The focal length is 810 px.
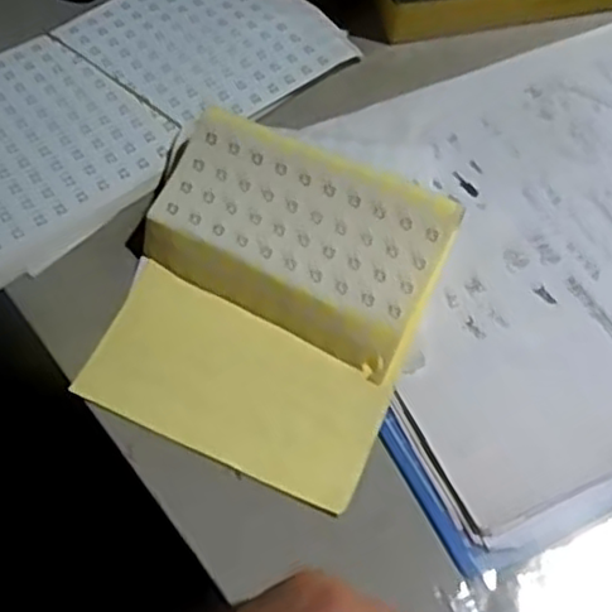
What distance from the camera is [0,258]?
1.192 feet

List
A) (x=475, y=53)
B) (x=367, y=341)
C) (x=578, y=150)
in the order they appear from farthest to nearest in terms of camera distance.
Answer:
(x=475, y=53) → (x=578, y=150) → (x=367, y=341)

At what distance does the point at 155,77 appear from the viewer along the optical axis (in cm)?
42.0

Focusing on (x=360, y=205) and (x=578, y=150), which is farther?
(x=578, y=150)

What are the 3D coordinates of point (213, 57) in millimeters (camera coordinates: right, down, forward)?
(-50, -136, 432)

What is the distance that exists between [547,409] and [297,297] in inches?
4.33

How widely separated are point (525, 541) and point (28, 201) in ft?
0.851

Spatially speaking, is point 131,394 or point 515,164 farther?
point 515,164

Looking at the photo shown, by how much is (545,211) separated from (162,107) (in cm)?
19.7

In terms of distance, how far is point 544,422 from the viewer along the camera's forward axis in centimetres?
33.5

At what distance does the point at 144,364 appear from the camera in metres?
0.348

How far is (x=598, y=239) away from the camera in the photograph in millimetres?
381

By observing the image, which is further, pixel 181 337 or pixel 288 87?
pixel 288 87

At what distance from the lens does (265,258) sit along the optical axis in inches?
13.61

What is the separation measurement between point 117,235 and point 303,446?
5.24 inches

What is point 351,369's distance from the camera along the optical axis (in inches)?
13.50

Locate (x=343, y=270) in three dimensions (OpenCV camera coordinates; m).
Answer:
(0.015, -0.015, 0.342)

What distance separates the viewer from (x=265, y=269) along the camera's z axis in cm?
34.4

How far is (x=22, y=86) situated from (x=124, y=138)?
0.218 feet

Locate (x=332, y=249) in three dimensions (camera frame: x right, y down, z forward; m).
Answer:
(0.011, -0.024, 0.345)

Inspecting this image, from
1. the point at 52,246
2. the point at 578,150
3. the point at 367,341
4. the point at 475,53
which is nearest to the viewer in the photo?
the point at 367,341

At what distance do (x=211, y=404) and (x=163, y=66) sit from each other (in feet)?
0.636

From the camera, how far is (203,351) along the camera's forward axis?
1.153 ft
